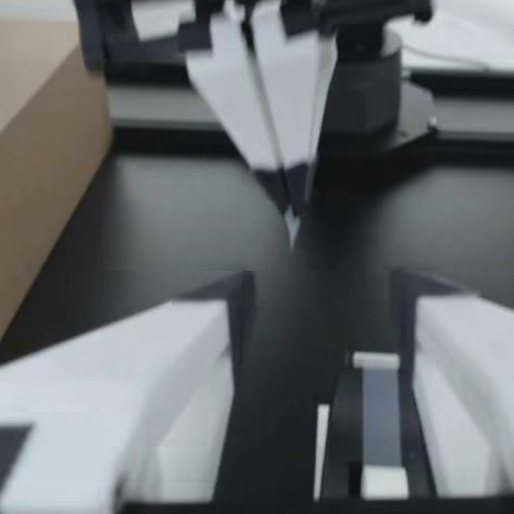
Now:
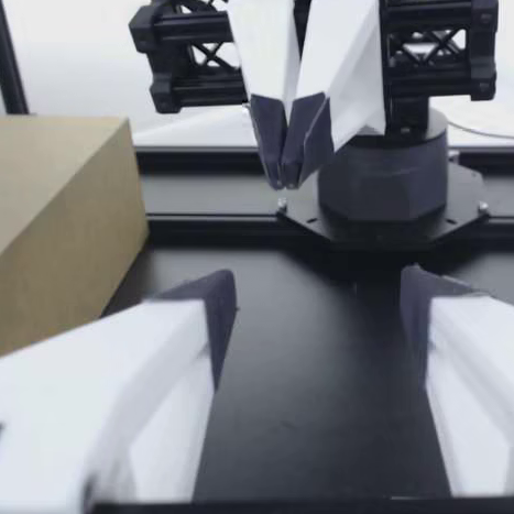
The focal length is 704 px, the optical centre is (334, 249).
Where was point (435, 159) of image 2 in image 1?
[389, 78]
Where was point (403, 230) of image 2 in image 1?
[359, 143]
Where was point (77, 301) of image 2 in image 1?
[53, 200]
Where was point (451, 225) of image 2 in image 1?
[403, 138]
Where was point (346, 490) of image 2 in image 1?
[312, 364]
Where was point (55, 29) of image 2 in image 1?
out of view
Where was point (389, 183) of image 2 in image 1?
[347, 97]
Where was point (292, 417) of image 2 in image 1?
[261, 305]
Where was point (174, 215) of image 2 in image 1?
[138, 124]
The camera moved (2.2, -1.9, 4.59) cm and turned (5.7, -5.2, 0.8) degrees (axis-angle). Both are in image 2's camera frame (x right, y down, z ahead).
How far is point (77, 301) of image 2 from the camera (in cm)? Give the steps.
Match in image 1: (53, 200)
Lens distortion: small
Without the rotation = (53, 200) rotated by (-5.7, 5.2, -0.8) degrees = (125, 274)
Parallax in x = 125 − 77 = 48 px
Pixels from centre = 125 − 334 = -209 px
Depth = (focal length × move right − pixels from centre × move ahead) / parallax = (704 × 2.2 − (-209) × 4.59) / 48 = (1548.8 − (-959.31)) / 48 = 2508.11 / 48 = 52.3 cm
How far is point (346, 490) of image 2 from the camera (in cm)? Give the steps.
Match in image 1: (312, 364)
Lens distortion: small
Without the rotation = (312, 364) rotated by (-5.7, 5.2, -0.8) degrees = (378, 437)
Parallax in y = 437 − 490 = -53 px
Pixels from centre = 437 − 249 = 188 px
Depth = (focal length × move down − pixels from centre × move ahead) / parallax = (704 × (-1.9) − 188 × 4.59) / (-53) = (-1337.6 − 862.92) / (-53) = -2200.52 / (-53) = 41.5 cm
